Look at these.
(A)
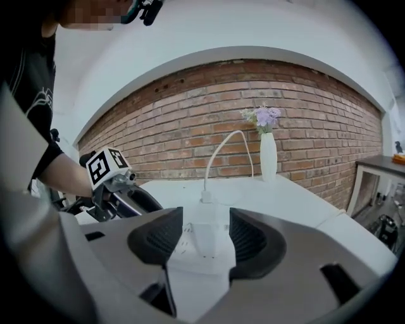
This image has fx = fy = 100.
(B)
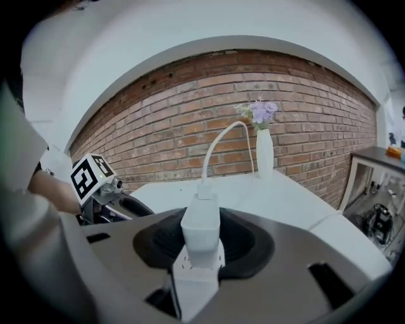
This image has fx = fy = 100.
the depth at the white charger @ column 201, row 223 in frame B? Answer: Estimated at 7.5 cm.
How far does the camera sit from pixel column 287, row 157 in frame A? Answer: Somewhere near 42.8 cm.
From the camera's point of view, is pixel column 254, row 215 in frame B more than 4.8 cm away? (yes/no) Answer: Yes.
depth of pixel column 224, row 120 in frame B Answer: Roughly 45.2 cm from the viewpoint.
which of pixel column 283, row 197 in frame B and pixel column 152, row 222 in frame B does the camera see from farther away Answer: Pixel column 283, row 197 in frame B.
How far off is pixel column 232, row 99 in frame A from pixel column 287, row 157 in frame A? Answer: 43.8 cm or so.
